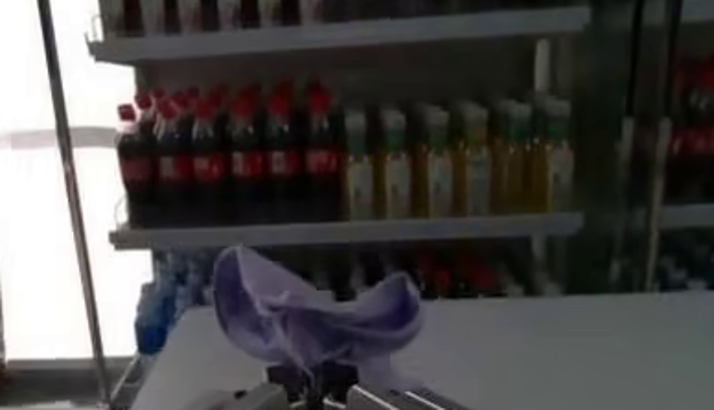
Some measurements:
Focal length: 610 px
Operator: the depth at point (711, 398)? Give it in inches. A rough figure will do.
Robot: 19
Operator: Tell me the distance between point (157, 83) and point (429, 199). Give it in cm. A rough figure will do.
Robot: 72
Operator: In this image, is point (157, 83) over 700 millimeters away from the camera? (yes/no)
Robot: Yes.
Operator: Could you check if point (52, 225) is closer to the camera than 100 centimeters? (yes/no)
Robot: No.
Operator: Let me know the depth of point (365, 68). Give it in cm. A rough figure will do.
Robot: 143
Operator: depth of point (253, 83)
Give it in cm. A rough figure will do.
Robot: 141
